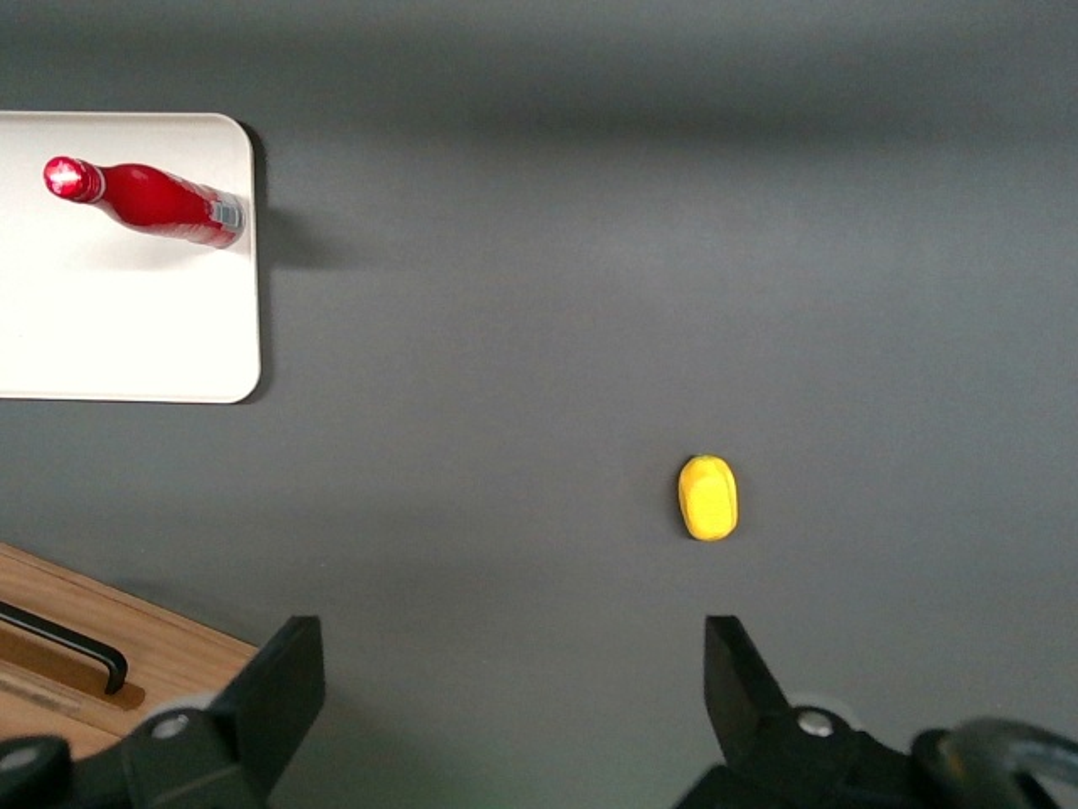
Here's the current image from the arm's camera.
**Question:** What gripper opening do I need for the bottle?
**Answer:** 0.047 metres

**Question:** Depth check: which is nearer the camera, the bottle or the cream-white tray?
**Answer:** The bottle

